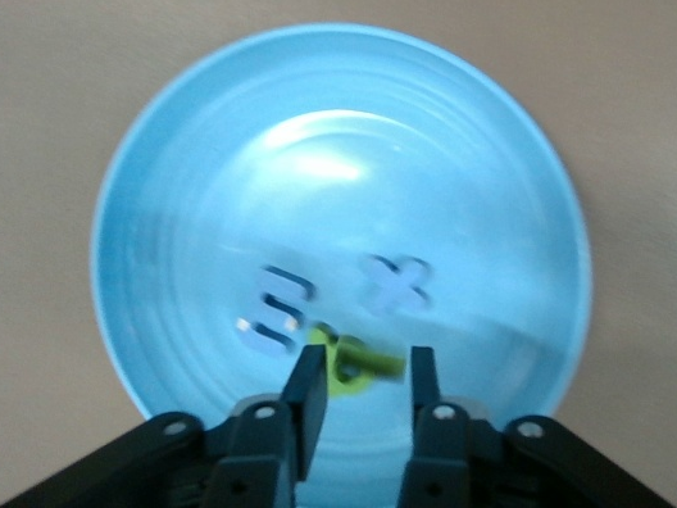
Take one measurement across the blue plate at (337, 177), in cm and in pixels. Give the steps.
Actual size: about 19.5 cm
Edge pixels: (95, 225), (584, 225)
Size in pixels = 584 - 95 = 489 px
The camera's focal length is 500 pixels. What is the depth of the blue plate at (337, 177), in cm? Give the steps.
Depth = focal length * actual size / size in pixels = 500 * 19.5 / 489 = 19.9 cm
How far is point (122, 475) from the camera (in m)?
0.094
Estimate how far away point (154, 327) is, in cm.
21.8
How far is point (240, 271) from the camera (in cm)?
22.0
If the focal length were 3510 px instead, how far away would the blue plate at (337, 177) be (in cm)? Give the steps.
Depth = focal length * actual size / size in pixels = 3510 * 19.5 / 489 = 140.0 cm
